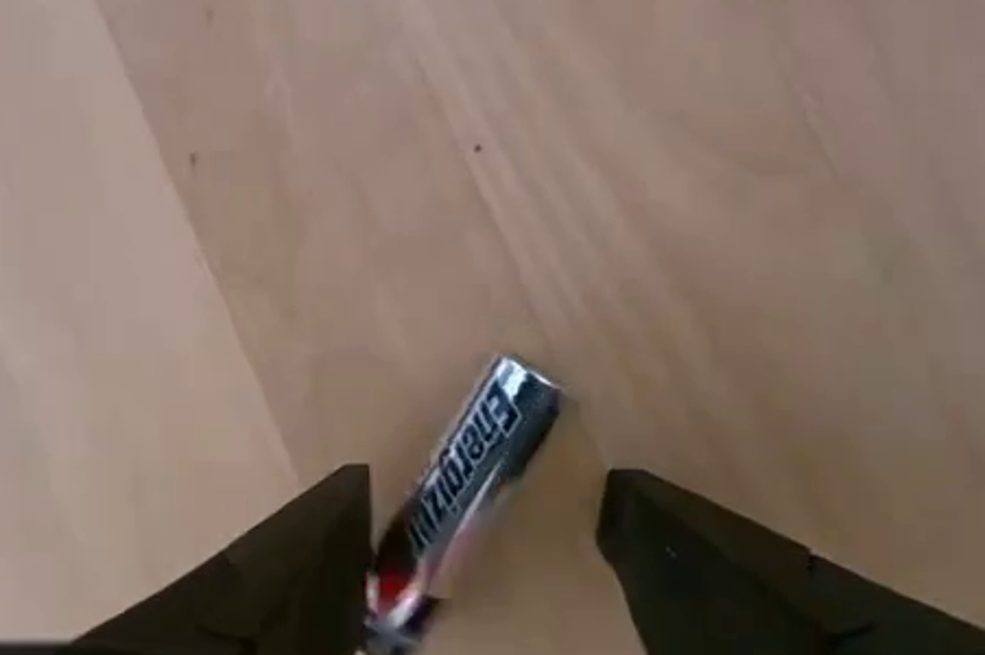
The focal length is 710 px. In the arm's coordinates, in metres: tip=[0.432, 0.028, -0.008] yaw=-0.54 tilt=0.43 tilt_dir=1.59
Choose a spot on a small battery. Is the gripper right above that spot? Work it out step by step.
Small battery: pixel (505, 420)
Spot straight below the gripper: (510, 493)
Gap right in the picture ≈ 0.000 m
Gap up in the picture ≈ 0.012 m
Picture right, in the arm's axes = (cos(yaw), sin(yaw)) = (cos(-0.54), sin(-0.54)) = (0.858, -0.514)
Picture up, in the arm's axes = (-sin(yaw), cos(yaw)) = (0.514, 0.858)
Move = gap right * picture right + gap up * picture up = 0.000 * (0.858, -0.514) + 0.012 * (0.514, 0.858) = (0.006, 0.010) m
Goal = tip + move = (0.432, 0.028) + (0.006, 0.010) = (0.438, 0.038) m
Distance to move = sqrt(0.006^2 + 0.010^2) = 0.012 m
Lined up (within 0.02 m)? 0.012 < 0.02, so yes
